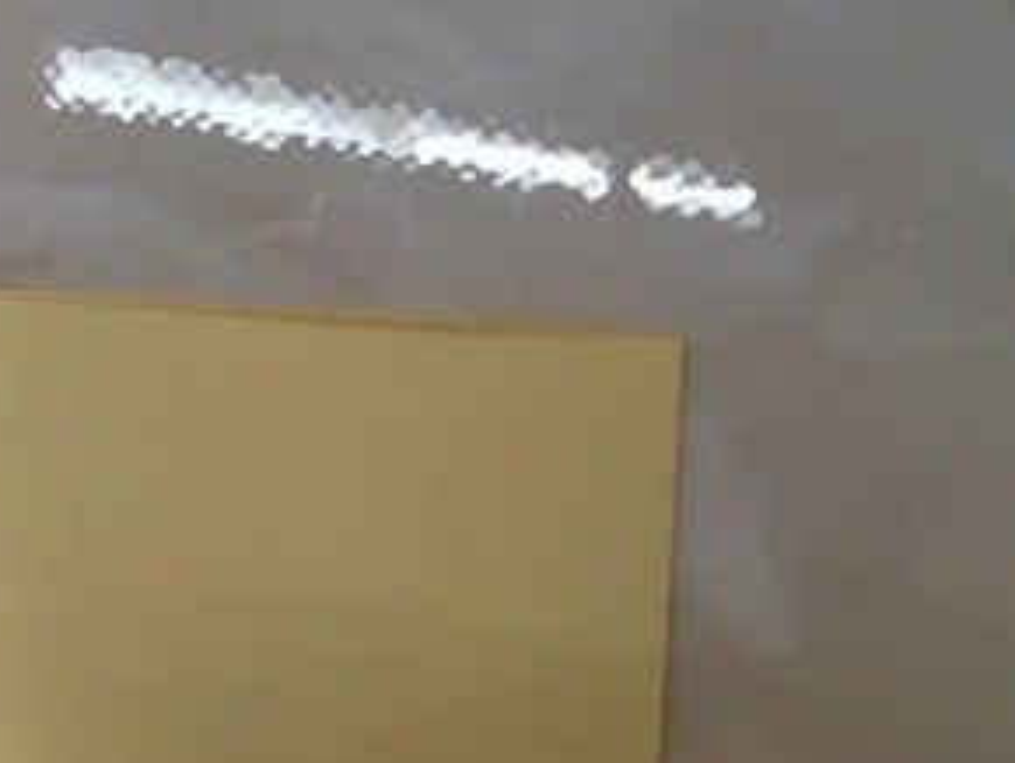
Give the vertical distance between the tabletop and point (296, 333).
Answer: 0 centimeters.
